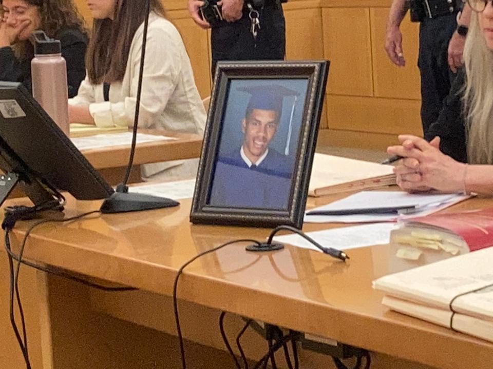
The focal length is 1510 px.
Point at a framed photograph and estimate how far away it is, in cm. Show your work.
Pixel: (259, 143)
Endpoints: (234, 223), (284, 62)
Size in pixels = √((284 - 234)² + (223 - 62)²) = 169 px
Real size ≈ 29.1 cm
Depth = focal length × real size / size in pixels = 1510 × 29.1 / 169 = 260.0 cm
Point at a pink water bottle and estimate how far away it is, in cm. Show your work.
Pixel: (50, 79)
Endpoints: (40, 31), (64, 133)
Size in pixels = √((64 - 40)² + (133 - 31)²) = 105 px
Real size ≈ 23.7 cm
Depth = focal length × real size / size in pixels = 1510 × 23.7 / 105 = 340.8 cm
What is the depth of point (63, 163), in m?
2.70
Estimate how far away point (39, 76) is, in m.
3.36
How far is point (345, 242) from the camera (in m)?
2.45
